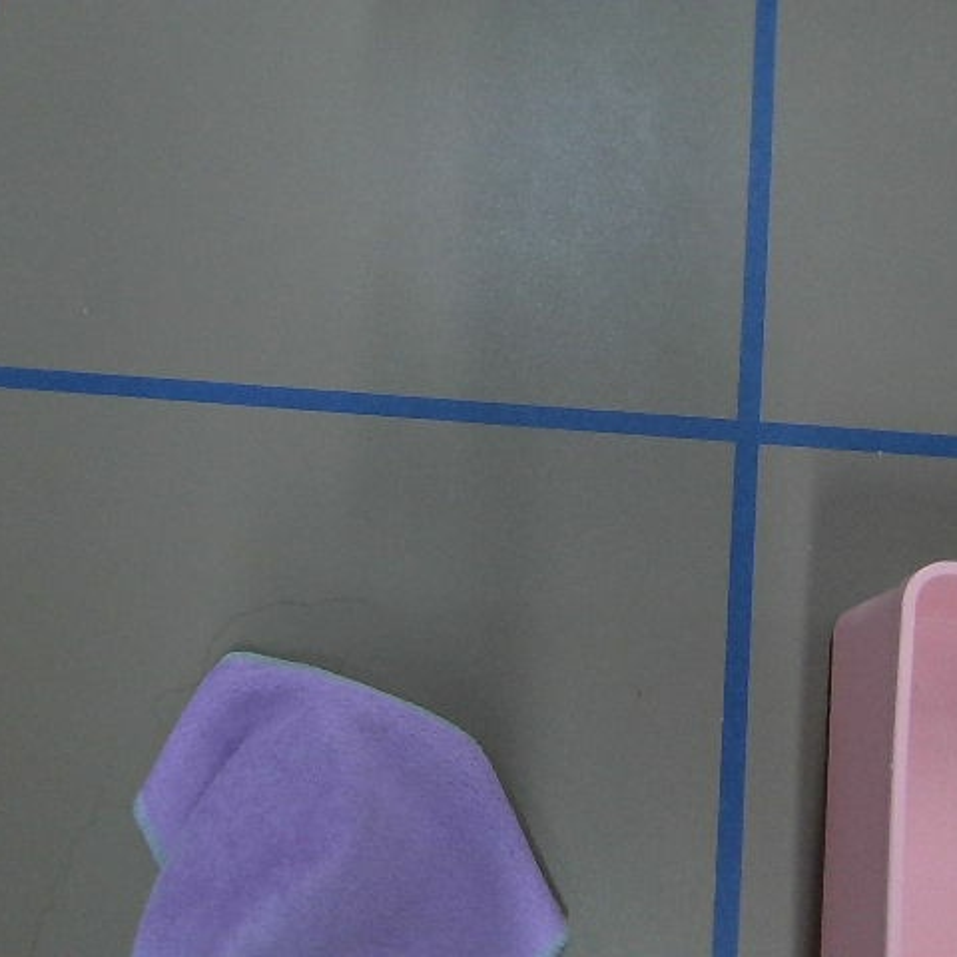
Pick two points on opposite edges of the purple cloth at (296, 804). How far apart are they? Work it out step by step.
Real size ≈ 15.5 cm
Opposite edges: (136, 804), (509, 804)
Apparent size = 509 - 136 = 373 px
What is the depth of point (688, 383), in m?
0.410
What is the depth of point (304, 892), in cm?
31.7
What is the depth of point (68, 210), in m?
0.449
